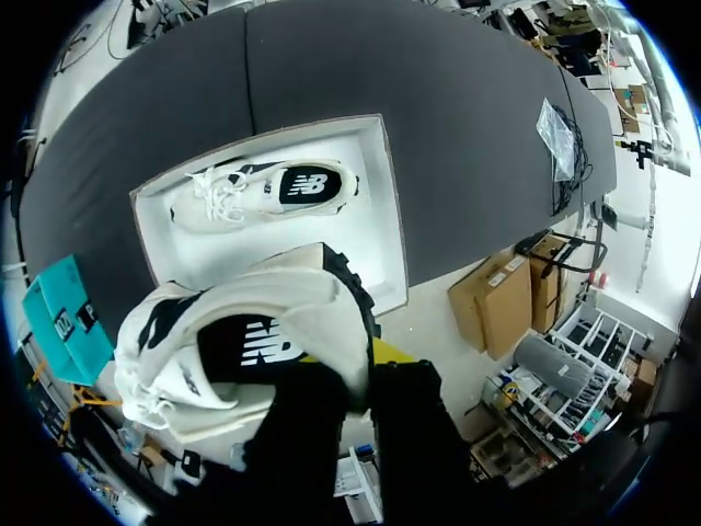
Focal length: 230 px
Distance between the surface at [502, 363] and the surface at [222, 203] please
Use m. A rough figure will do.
3.13 metres
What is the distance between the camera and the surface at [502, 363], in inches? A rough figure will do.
88 inches
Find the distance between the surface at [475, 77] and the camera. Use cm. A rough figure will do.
38 centimetres
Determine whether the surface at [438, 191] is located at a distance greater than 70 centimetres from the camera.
no
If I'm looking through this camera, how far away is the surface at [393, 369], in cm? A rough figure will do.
8 centimetres
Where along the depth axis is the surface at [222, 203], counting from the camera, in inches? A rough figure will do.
10 inches
